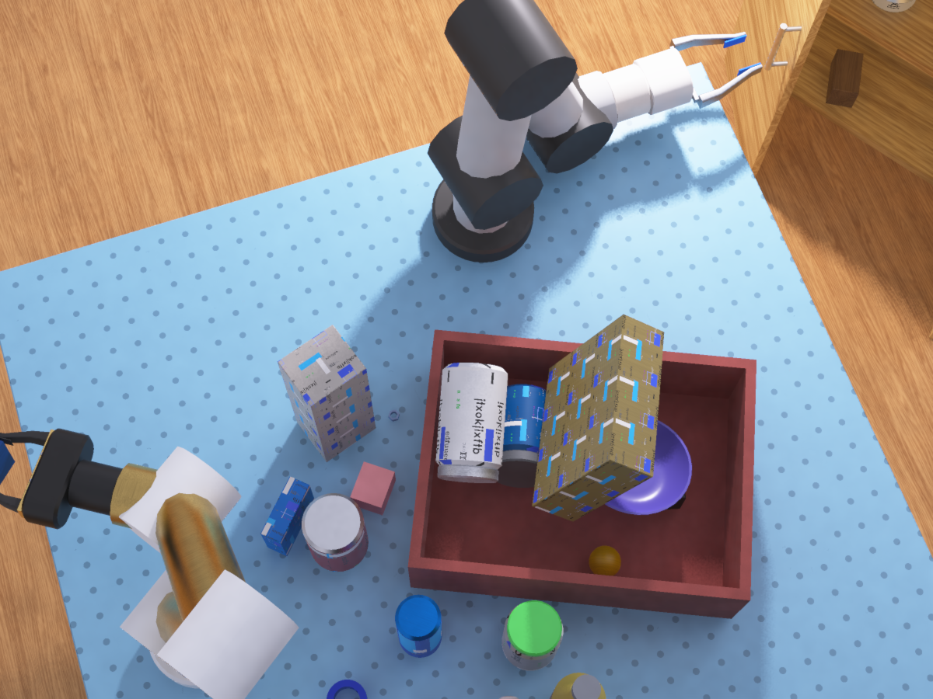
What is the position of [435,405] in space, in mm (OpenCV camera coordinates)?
(-37, 69, 1734)

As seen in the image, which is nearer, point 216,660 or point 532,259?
point 216,660

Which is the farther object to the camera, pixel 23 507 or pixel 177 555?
pixel 23 507

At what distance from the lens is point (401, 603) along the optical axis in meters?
1.636

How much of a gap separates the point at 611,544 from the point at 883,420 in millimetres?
937

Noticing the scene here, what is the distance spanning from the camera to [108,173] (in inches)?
106.07

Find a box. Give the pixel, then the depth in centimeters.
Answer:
[287, 516], 172.8 centimeters

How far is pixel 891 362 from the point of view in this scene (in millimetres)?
2575

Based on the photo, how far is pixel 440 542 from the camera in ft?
5.883

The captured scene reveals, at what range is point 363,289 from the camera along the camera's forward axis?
6.294ft

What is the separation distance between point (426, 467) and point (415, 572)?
12.5cm

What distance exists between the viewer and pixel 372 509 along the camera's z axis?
179.9 centimetres

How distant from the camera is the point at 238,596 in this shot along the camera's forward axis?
137.2cm

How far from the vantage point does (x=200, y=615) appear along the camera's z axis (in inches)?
54.09

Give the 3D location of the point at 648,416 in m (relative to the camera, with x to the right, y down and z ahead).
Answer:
(0.205, 0.076, 1.605)

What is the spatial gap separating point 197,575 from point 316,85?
1.512m

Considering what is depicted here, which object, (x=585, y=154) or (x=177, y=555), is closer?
(x=177, y=555)

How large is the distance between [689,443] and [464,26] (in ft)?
2.046
